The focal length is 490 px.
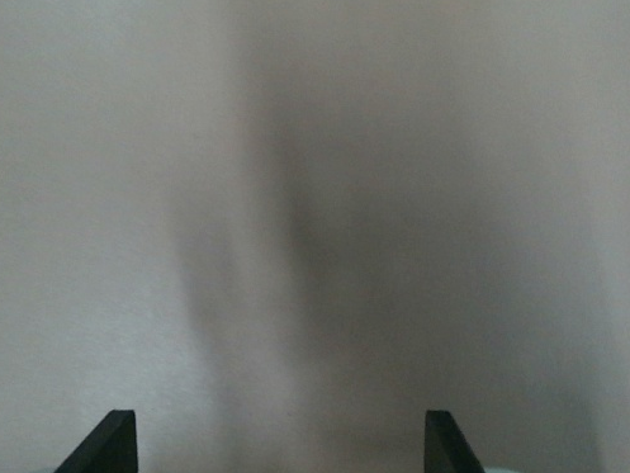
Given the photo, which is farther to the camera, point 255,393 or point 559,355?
point 559,355

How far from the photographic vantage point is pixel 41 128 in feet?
0.901

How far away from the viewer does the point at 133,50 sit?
287 mm

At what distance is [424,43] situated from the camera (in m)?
0.316

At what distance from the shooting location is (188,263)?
28.1 cm

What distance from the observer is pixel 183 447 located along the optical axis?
0.273 metres

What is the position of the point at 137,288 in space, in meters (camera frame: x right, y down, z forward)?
(-0.100, 0.029, 0.276)

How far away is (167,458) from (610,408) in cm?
27.5

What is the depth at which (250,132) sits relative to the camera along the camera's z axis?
0.293m

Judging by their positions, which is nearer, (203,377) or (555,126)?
(203,377)

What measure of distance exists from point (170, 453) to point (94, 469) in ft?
0.532

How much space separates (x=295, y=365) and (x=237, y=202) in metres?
0.102

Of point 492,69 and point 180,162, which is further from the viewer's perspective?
point 492,69

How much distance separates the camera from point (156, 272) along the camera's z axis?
27.8 cm

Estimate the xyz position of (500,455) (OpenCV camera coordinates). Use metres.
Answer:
(0.114, 0.135, 0.301)

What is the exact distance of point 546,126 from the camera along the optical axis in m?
0.324

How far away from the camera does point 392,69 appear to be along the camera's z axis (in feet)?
1.020

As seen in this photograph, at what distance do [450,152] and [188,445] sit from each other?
0.235m

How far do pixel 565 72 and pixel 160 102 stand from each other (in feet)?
0.869

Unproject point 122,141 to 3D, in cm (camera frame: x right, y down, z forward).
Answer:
(-11.1, -5.5, 28.1)

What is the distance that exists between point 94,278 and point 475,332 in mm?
228
